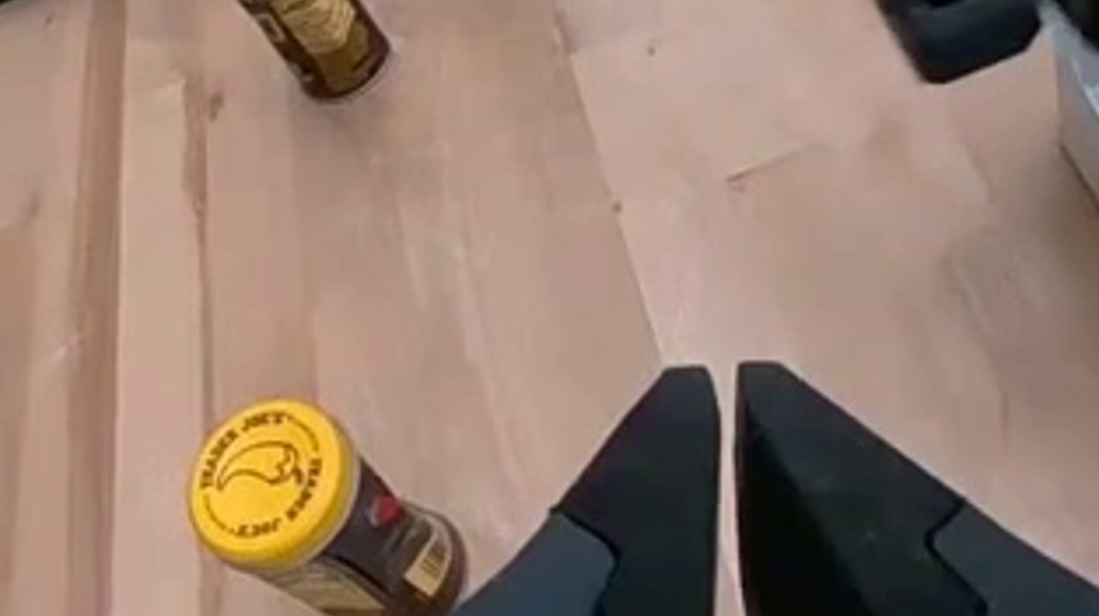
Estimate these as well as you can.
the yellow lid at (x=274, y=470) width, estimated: 0.047 meters
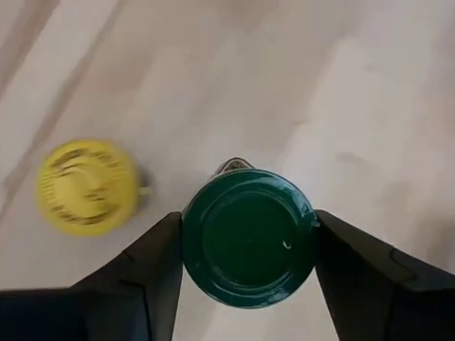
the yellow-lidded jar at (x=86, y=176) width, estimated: 0.048 meters
